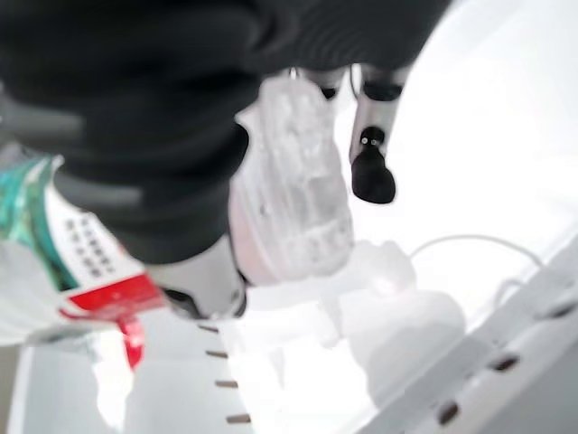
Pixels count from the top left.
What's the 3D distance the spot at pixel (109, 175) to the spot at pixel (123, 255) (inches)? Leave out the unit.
1.6
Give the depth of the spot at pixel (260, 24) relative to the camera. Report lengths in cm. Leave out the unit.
4.8
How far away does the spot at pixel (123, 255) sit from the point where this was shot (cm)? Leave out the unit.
8.3
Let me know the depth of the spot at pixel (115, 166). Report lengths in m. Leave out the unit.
0.049
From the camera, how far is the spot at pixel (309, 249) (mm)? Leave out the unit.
105
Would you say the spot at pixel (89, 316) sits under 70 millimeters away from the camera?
no
